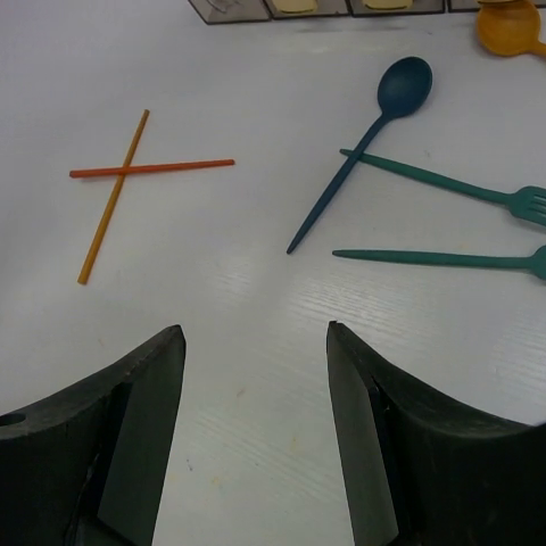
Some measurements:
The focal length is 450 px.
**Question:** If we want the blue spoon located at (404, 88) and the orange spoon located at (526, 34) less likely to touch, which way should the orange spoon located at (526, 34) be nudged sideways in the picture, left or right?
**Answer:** right

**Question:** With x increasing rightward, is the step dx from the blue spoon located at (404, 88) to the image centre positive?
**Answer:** no

